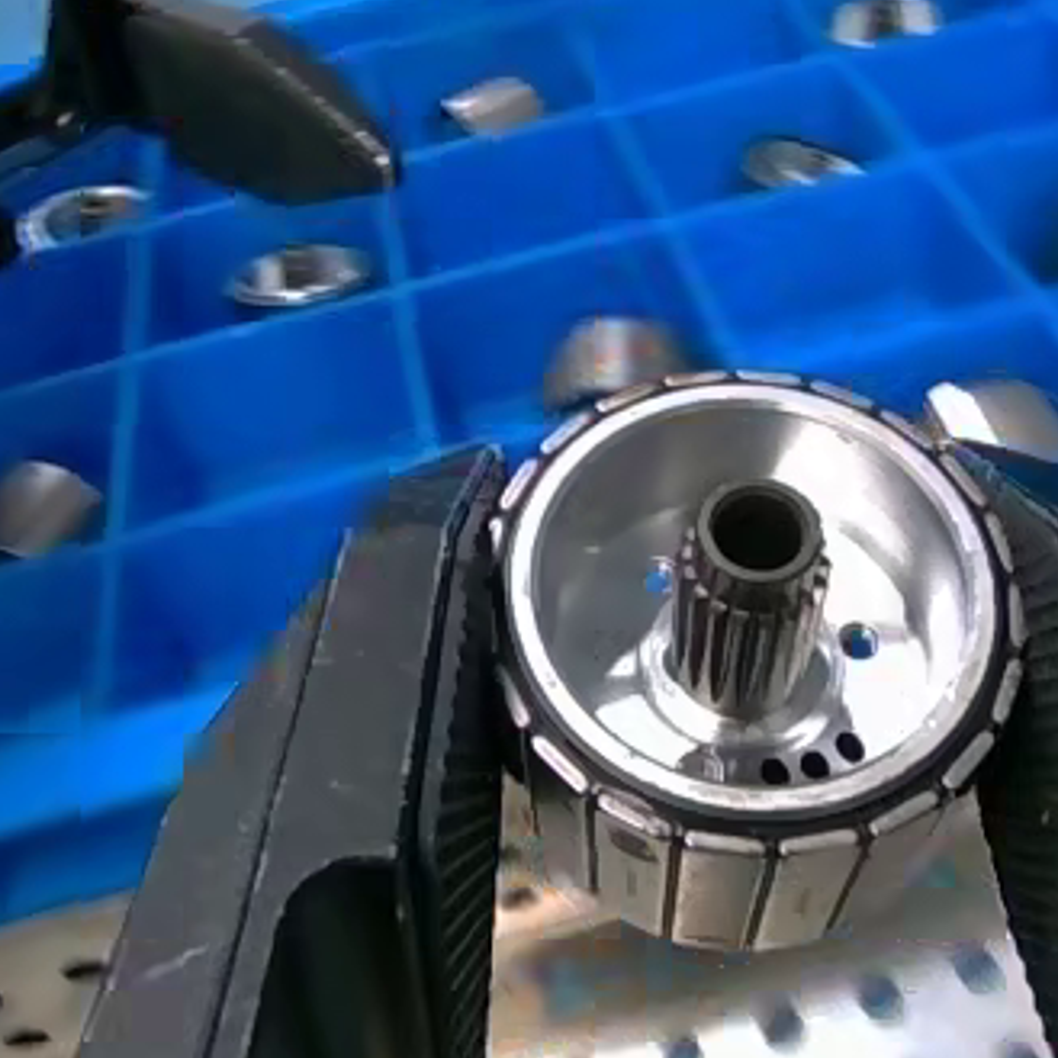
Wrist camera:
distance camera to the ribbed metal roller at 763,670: 77 mm
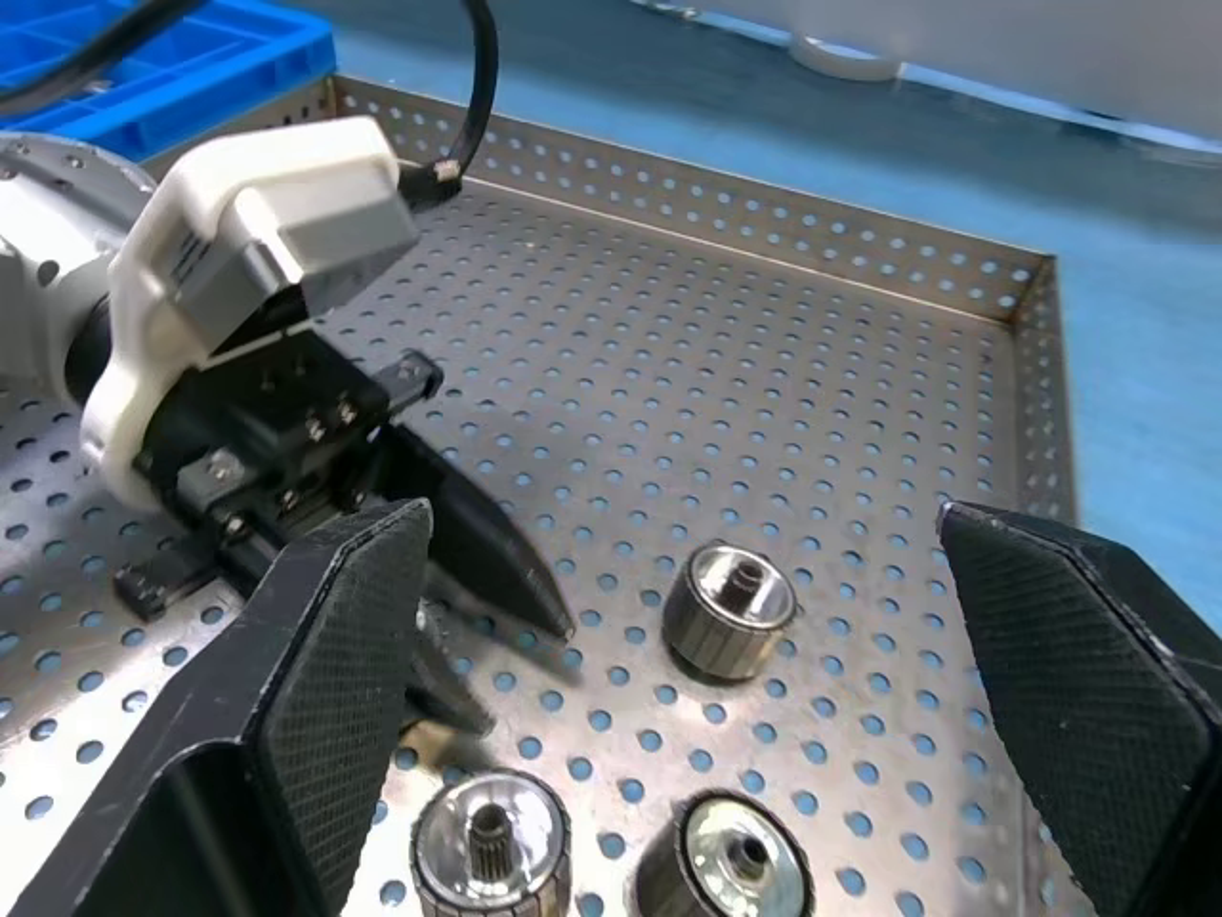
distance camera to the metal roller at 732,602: 209 mm
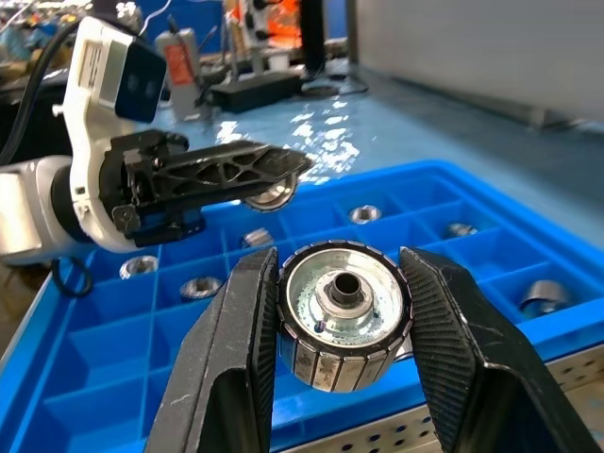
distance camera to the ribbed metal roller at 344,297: 82 mm
